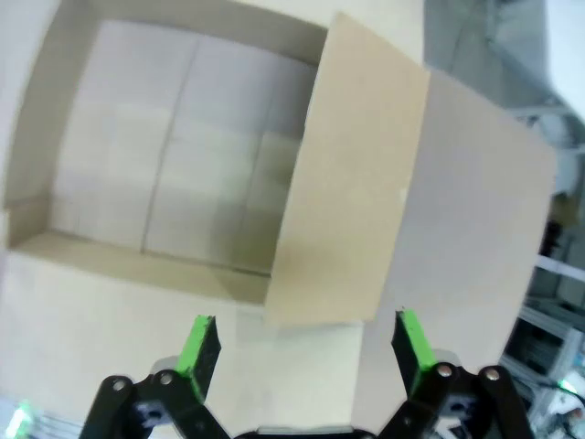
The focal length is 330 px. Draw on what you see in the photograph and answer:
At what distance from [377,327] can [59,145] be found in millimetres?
458

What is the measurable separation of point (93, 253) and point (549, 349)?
7.261ft

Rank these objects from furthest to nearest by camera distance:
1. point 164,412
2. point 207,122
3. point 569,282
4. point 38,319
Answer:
point 569,282, point 207,122, point 38,319, point 164,412

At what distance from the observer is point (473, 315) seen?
48.4 cm

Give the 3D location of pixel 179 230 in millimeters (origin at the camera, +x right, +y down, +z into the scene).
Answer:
(-123, 4, 343)

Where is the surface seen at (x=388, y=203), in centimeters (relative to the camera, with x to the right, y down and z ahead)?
(8.2, -2.0, 27.7)

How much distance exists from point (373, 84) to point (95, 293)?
0.925 feet

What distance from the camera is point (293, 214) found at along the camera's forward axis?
228mm

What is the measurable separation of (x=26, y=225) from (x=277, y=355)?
27.7 centimetres

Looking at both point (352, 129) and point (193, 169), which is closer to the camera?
point (352, 129)

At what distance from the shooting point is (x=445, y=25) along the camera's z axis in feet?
3.952

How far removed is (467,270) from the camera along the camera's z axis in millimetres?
460

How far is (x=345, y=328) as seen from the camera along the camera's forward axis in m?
0.300

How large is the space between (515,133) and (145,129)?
54.4 centimetres

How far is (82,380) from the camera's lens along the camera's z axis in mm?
219

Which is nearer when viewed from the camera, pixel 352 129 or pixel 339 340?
pixel 352 129

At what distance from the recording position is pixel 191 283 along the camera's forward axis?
0.936 feet

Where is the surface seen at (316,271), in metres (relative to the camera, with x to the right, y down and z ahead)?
(0.018, 0.033, 0.249)

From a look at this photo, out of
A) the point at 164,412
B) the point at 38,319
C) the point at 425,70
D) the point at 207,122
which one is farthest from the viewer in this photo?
the point at 207,122

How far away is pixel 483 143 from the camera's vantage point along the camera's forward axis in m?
0.429

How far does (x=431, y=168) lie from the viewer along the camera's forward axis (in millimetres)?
412

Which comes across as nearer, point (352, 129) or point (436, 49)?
point (352, 129)

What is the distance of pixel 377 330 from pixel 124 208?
1.172ft
